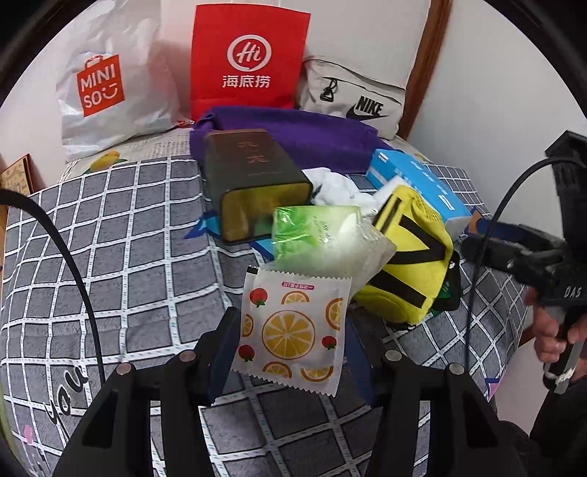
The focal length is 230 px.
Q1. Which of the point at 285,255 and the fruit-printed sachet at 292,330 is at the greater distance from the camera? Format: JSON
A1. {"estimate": "point at 285,255"}

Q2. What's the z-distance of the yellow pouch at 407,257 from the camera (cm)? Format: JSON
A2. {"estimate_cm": 15.3}

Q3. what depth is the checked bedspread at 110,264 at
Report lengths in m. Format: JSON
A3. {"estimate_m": 0.157}

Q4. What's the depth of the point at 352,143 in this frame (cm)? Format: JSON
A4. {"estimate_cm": 41.3}

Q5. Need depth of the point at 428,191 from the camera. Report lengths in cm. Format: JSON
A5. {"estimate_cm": 23.6}

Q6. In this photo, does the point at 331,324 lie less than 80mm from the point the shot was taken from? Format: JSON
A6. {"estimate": false}

